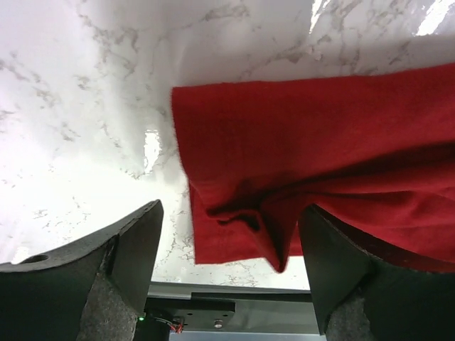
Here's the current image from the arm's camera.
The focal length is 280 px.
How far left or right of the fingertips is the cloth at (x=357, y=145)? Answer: Right 6.2 cm.
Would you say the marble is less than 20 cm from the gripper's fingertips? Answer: Yes.
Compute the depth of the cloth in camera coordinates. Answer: Approximately 13.2 cm.
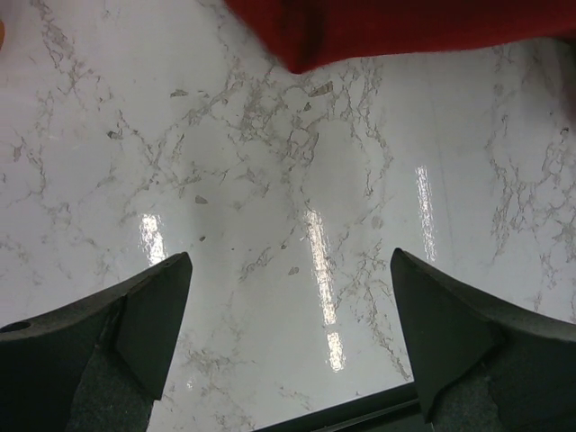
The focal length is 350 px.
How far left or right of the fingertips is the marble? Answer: Left 11.0 cm.
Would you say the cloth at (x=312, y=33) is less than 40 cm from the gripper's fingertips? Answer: Yes.
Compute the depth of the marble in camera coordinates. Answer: Approximately 29.4 cm.
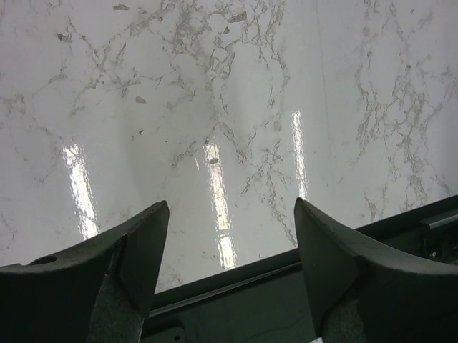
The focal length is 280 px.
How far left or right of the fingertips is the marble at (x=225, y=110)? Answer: Left 0.7 cm.
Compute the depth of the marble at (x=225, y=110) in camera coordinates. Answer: Approximately 32.7 cm.
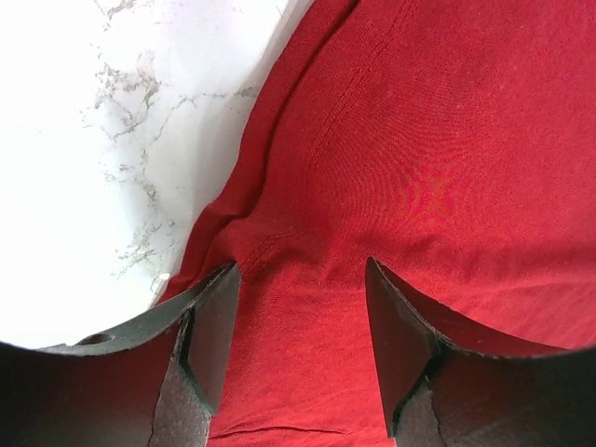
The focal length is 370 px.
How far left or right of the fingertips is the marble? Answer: Left 5.0 cm.
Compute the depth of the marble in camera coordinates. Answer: Approximately 10.7 cm.
